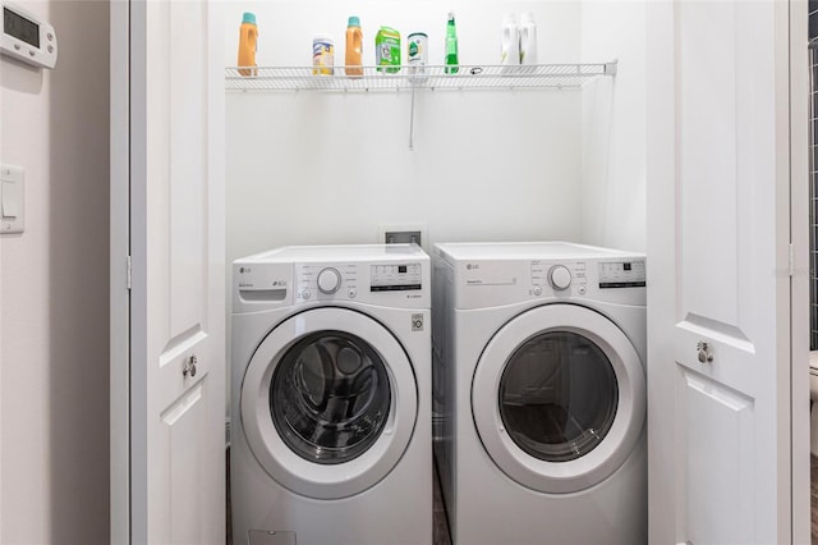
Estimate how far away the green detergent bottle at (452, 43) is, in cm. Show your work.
Edges: (452, 12), (451, 74)
True size ≈ 24.9 cm
Size in pixels = √((452 - 451)² + (74 - 12)²) = 62 px
Focal length ≈ 460 px
Distance from the camera = focal length · true size / size in pixels = 460 · 24.9 / 62 = 184.7 cm
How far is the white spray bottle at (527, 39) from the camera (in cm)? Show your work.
Edges: (526, 13), (529, 65)
True size ≈ 20.9 cm
Size in pixels = √((529 - 526)² + (65 - 13)²) = 52 px
Distance from the camera = focal length · true size / size in pixels = 460 · 20.9 / 52 = 184.9 cm
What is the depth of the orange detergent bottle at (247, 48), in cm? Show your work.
Edges: (247, 12), (247, 76)
True size ≈ 25.4 cm
Size in pixels = 76 - 12 = 64 px
Distance from the camera = focal length · true size / size in pixels = 460 · 25.4 / 64 = 182.6 cm
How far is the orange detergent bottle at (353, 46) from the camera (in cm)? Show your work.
Edges: (354, 16), (353, 77)
True size ≈ 24.4 cm
Size in pixels = √((354 - 353)² + (77 - 16)²) = 61 px
Distance from the camera = focal length · true size / size in pixels = 460 · 24.4 / 61 = 184.0 cm
